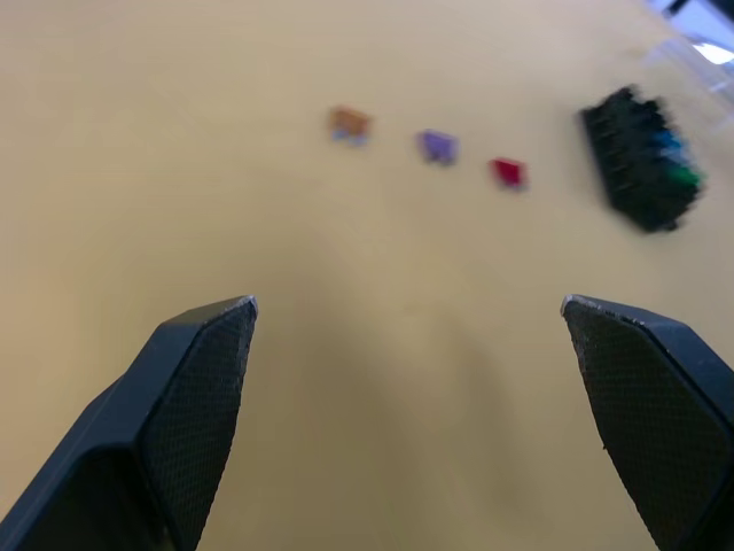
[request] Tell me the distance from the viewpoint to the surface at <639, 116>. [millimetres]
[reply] About 270 millimetres
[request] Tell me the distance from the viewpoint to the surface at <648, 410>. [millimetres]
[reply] About 71 millimetres
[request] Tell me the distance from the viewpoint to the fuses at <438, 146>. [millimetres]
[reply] About 232 millimetres
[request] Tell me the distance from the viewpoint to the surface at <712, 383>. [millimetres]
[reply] About 61 millimetres
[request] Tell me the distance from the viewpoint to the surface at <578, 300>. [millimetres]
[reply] About 96 millimetres
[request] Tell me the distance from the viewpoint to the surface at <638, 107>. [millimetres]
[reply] About 274 millimetres
